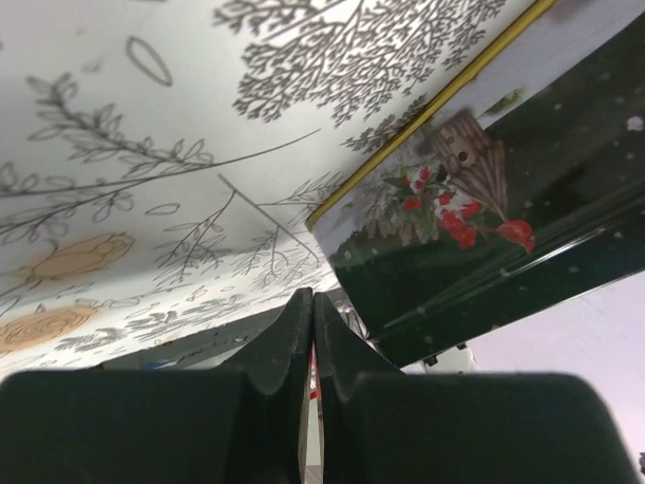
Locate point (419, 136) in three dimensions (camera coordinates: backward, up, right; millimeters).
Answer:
(-104, 26, 24)

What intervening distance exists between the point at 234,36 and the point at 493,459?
0.053 metres

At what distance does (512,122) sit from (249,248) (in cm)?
8.5

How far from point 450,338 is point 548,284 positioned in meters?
0.029

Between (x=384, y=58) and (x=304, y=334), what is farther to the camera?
(x=304, y=334)

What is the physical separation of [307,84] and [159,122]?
0.025 meters

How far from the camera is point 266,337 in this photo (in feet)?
0.316

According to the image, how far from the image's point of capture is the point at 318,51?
64 mm

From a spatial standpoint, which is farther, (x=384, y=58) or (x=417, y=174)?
(x=417, y=174)

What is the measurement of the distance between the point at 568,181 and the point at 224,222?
0.258 feet

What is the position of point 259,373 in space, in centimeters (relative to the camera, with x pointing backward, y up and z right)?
(-7.4, -2.4, -1.1)

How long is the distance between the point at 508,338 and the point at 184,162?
0.894 metres

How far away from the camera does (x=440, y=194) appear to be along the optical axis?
0.102 m

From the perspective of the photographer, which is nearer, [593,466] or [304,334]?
[593,466]

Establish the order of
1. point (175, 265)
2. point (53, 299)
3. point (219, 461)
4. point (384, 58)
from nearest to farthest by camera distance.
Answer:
1. point (219, 461)
2. point (384, 58)
3. point (53, 299)
4. point (175, 265)

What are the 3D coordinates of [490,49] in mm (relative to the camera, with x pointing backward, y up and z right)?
(-89, 41, 36)

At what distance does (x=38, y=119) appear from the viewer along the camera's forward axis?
4.9 centimetres

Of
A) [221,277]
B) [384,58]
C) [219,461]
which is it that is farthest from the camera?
[221,277]

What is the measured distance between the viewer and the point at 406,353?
0.386 ft

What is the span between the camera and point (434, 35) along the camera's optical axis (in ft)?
0.248

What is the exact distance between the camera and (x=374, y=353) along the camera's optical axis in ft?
0.287

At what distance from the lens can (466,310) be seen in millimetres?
104

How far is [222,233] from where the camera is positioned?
0.368ft
